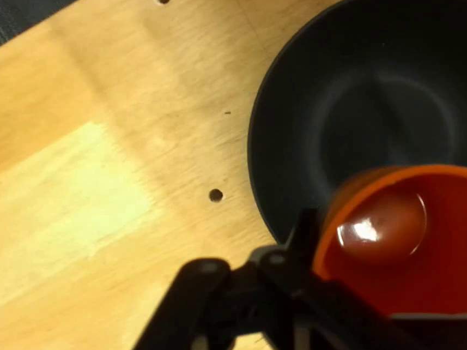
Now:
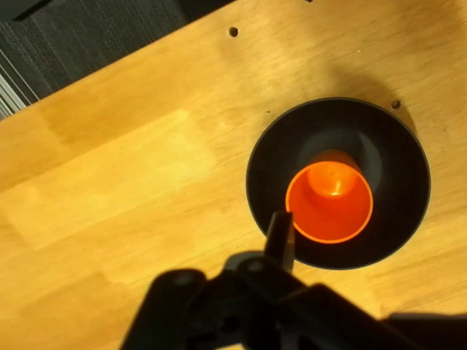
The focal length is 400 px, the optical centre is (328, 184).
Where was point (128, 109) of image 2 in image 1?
[3, 133]
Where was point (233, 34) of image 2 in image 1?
[163, 0]
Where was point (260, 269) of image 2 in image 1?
on the gripper
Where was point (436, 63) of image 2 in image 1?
out of view
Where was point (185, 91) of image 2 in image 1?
[93, 94]
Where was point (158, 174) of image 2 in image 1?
[59, 233]
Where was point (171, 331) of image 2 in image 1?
on the gripper
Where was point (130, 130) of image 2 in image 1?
[8, 166]
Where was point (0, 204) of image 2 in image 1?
out of view
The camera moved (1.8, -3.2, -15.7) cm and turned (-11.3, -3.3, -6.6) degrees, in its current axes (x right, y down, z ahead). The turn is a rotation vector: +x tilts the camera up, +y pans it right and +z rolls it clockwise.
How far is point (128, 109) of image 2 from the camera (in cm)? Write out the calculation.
In image 1: (3, 133)
Lens distortion: small
Corrected for the turn = (3, 133) rotated by (11.3, 3.3, 6.6) degrees = (36, 17)
Disparity in x = 36 - 128 = -92 px
Pixels from centre = 36 - 328 = -292 px
Depth = (focal length · move right - pixels from centre · move ahead) / disparity = (400 · 1.8 - (-292) · (-15.7)) / (-92) = (720 - 4584.4) / (-92) = -3864.4 / (-92) = 42.0 cm
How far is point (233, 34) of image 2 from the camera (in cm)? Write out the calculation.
In image 1: (163, 0)
Lens distortion: small
Corrected for the turn = (163, 0) rotated by (11.3, 3.3, 6.6) degrees = (200, -120)
Disparity in y = -120 - 34 = -154 px
Pixels from centre = -120 - 184 = -304 px
Depth = (focal length · move down - pixels from centre · move ahead) / disparity = (400 · (-3.2) - (-304) · (-15.7)) / (-154) = (-1280 - 4772.8) / (-154) = -6052.8 / (-154) = 39.3 cm
